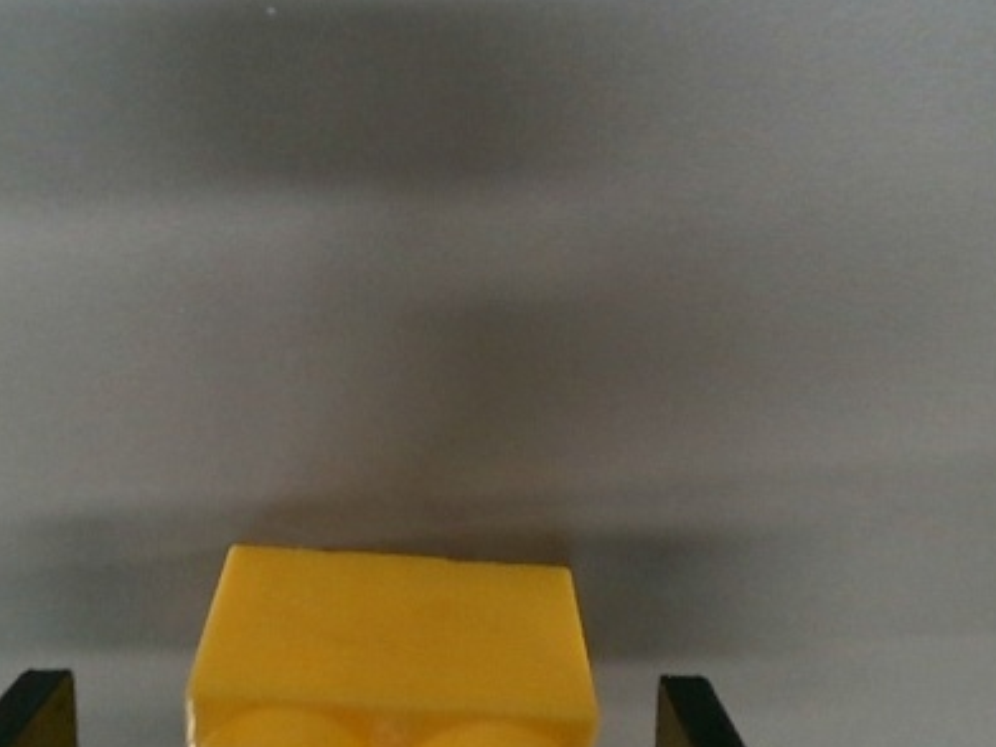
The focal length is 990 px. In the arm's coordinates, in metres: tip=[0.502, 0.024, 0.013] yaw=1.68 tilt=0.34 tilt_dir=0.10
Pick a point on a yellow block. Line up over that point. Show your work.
Yellow block: pixel (387, 733)
Where the gripper would land: (370, 695)
Error right in the picture ~ 0.004 m
Error up in the picture ~ 0.009 m (measured in the arm's xy plane; from this camera angle, the point appears below the landing spot)
Picture right, in the arm's axes = (cos(yaw), sin(yaw)) = (cos(1.68), sin(1.68)) = (-0.109, 0.994)
Picture up, in the arm's axes = (-sin(yaw), cos(yaw)) = (-0.994, -0.109)
Move = error right * picture right + error up * picture up = 0.004 * (-0.109, 0.994) + 0.009 * (-0.994, -0.109) = (-0.009, 0.003) m
Target = tip + move = (0.502, 0.024) + (-0.009, 0.003) = (0.493, 0.027) m
Length of the move = sqrt((-0.009)**2 + 0.003**2) = 0.009 m
Lined up to begin with (within 0.02 m)? 0.009 < 0.02, so yes
